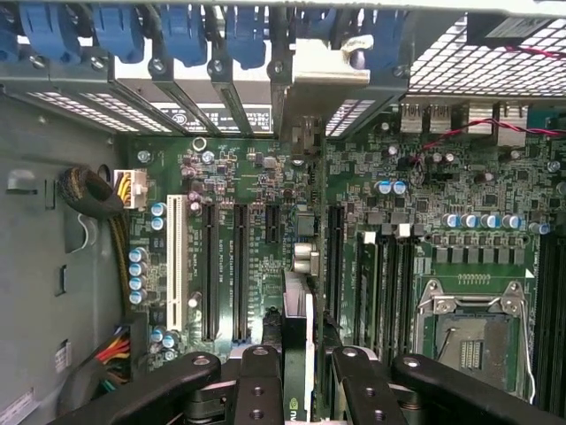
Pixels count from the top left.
**What's the range from the camera to the motherboard at (354, 194) in cm? Tell me briefly.**
I'd estimate 22.9 cm.

**distance camera the gpu at (299, 311)
In cm, please. Tell me briefly.**
The depth is 13.2 cm.

**the camera and the spot at (374, 72) more than 30 cm apart? (Y/N)**
N

